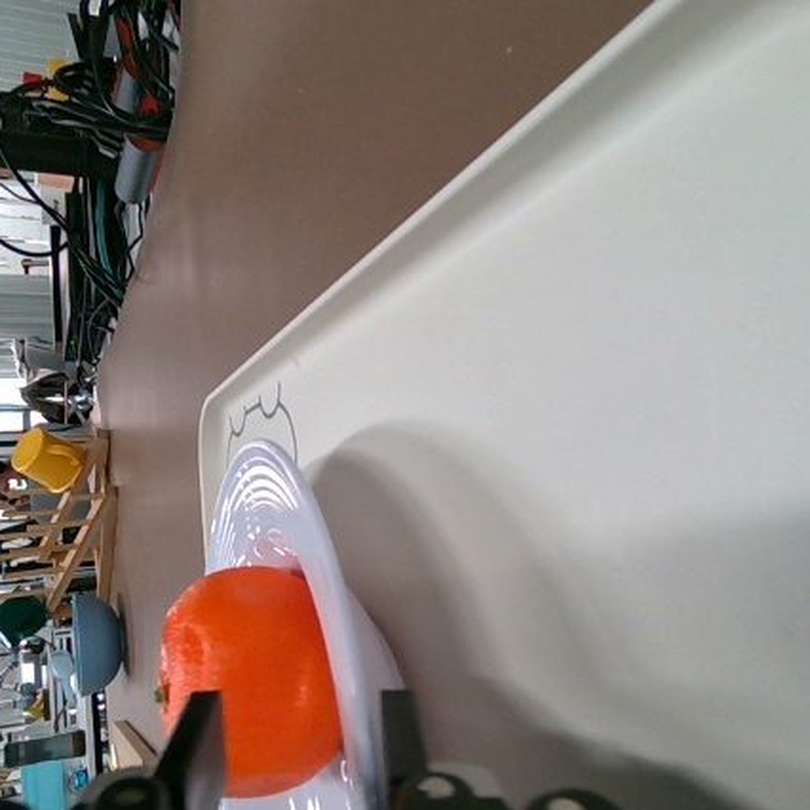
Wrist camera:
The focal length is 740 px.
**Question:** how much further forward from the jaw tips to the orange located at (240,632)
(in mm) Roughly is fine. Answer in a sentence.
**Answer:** Counting only the direction the gripper points, the orange located at (240,632) is ahead of the jaw tips by 45 mm.

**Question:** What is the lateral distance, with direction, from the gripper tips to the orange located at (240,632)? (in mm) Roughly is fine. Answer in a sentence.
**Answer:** Centering the tool tip on the orange located at (240,632) calls for a sideways translation of 19 mm to the left.

